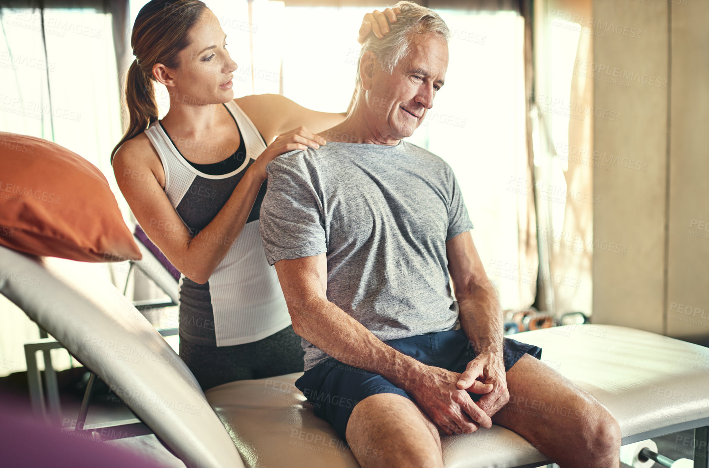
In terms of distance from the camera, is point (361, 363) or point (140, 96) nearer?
point (361, 363)

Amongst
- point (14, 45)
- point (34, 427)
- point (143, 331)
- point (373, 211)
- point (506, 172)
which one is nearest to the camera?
point (34, 427)

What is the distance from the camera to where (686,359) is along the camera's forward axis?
137cm

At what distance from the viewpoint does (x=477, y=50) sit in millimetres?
3914

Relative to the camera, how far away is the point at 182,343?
4.71ft

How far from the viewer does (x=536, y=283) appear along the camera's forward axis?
4.16 m

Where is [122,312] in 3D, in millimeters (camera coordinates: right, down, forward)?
(-506, 171, 1032)

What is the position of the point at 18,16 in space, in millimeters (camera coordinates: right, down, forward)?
(-2256, -1462, 3172)

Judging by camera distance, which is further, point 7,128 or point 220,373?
point 7,128

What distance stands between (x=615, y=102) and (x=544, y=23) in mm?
2440

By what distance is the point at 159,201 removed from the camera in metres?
1.26

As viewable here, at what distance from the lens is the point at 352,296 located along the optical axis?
118cm

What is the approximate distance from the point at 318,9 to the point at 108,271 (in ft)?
8.01

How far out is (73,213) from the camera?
0.78 meters

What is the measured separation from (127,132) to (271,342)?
0.75m

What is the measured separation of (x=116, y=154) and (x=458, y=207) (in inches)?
38.5

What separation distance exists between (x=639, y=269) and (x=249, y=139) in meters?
1.60

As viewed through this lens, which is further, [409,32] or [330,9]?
[330,9]

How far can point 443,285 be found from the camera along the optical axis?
1299mm

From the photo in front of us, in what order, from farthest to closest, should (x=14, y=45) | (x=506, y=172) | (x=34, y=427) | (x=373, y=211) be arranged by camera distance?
(x=506, y=172) → (x=14, y=45) → (x=373, y=211) → (x=34, y=427)

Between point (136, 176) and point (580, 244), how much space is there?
346 cm

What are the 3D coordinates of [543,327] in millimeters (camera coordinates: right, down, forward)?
(1582, 782, 3963)

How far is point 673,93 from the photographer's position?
1781 mm
